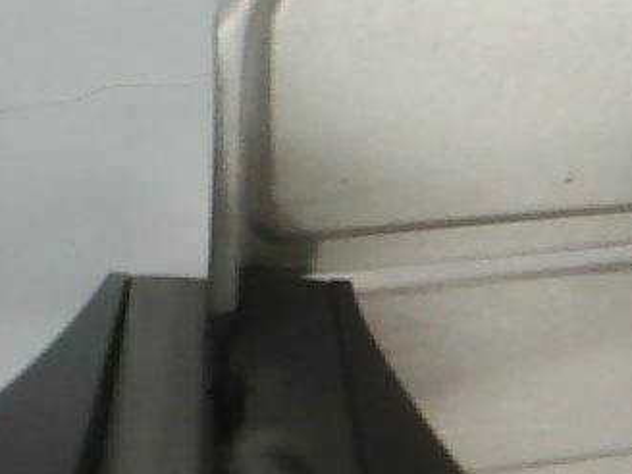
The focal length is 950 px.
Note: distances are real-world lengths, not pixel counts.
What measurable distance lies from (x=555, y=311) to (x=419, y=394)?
0.026 m

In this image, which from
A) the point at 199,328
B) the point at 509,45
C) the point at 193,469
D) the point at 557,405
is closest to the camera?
the point at 193,469

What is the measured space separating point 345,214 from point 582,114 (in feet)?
0.130

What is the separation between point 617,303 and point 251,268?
0.249 ft

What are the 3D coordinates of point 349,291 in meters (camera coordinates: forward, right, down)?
(0.116, 0.004, 0.006)

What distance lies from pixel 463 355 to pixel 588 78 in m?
0.050

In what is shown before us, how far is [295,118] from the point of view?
0.125 m

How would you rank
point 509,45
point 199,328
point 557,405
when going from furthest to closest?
1. point 557,405
2. point 509,45
3. point 199,328

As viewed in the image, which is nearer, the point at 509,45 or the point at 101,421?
the point at 101,421

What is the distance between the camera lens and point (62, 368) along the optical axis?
0.092 metres

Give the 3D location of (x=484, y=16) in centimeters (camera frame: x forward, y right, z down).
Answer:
(13.1, 2.3, -3.0)

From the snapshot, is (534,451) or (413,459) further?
(534,451)

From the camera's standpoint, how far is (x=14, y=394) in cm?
8.6

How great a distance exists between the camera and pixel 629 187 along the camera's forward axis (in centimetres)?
15.2

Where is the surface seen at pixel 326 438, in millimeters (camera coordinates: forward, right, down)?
(86, 1, 17)

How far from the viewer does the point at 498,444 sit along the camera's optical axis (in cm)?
17.1

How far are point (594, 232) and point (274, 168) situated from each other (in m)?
0.056

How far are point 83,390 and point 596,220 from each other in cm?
9.2

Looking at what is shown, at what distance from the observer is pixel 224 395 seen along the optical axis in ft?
0.312

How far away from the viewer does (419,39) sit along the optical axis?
5.07 inches

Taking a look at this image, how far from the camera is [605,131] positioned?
5.81 inches

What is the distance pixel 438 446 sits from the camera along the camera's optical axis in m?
0.088

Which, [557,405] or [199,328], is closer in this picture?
[199,328]
